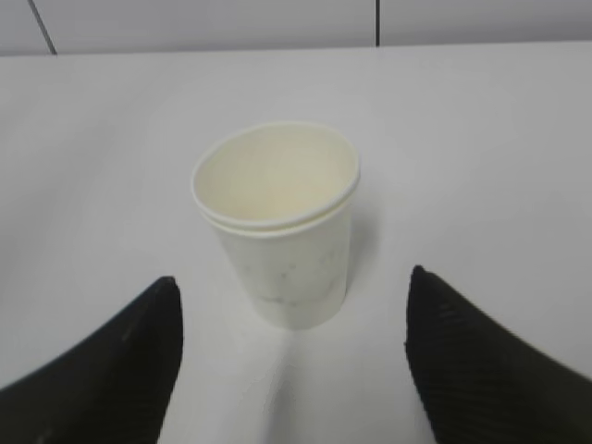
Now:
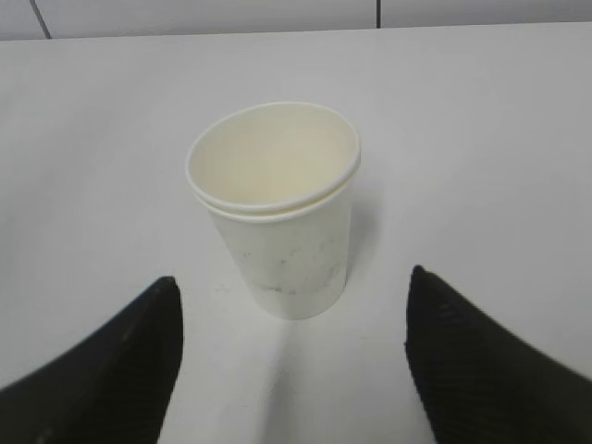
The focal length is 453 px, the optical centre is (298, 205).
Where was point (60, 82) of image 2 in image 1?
[66, 97]
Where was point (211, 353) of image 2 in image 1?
[215, 363]
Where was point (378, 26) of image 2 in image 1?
[377, 44]
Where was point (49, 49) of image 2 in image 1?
[53, 64]
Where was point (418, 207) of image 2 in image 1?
[414, 220]
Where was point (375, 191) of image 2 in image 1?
[372, 205]
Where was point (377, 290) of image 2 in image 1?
[375, 301]
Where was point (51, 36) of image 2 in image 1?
[56, 52]
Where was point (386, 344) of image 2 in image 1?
[383, 353]
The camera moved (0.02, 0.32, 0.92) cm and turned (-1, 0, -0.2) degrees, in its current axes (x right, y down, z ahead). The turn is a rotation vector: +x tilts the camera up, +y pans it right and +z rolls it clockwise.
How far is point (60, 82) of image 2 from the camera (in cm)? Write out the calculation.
Match in image 1: (66, 97)
Lens distortion: small
Without the rotation = (66, 97) rotated by (1, 0, 0.2) degrees = (65, 88)
Parallax in y = 88 - 82 = 6 px, too small to triangulate
Estimated depth ≈ 46.6 cm
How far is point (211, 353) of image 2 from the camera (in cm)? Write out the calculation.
Match in image 1: (215, 363)
Lens distortion: small
Without the rotation = (215, 363) rotated by (1, 0, 0.2) degrees = (215, 354)
Parallax in x = 215 - 211 = 4 px, too small to triangulate
Estimated depth ≈ 21.4 cm
